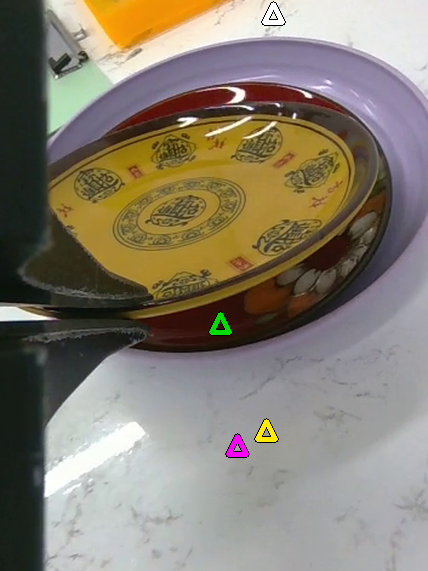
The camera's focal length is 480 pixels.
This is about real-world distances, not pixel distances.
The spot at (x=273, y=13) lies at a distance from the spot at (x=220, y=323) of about 259 mm.
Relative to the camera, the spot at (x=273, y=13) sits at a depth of 338 mm.
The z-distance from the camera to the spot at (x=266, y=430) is 175 mm.
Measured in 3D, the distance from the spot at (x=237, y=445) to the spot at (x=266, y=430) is 12 mm.
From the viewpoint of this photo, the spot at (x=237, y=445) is 174 mm away.
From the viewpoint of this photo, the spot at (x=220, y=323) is 175 mm away.
